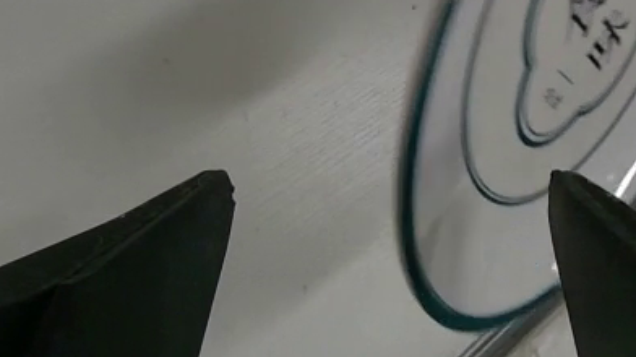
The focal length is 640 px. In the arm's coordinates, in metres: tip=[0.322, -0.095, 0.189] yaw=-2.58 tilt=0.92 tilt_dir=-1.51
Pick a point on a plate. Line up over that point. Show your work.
Plate: at (601, 26)
Where the gripper would land: (385, 185)
Error right in the image: about 0.075 m
Error up in the image: about 0.038 m
Image right, in the arm's axes = (cos(yaw), sin(yaw)) = (cos(-2.58), sin(-2.58)) = (-0.846, -0.533)
Image up, in the arm's axes = (-sin(yaw), cos(yaw)) = (0.533, -0.846)
Move = error right * image right + error up * image up = 0.075 * (-0.846, -0.533) + 0.038 * (0.533, -0.846) = (-0.043, -0.072) m
Goal = tip + move = (0.322, -0.095) + (-0.043, -0.072) = (0.279, -0.167) m
Length of the move = sqrt((-0.043)^2 + (-0.072)^2) = 0.084 m
Lined up already (within 0.02 m)? 0.084 >= 0.02, so no
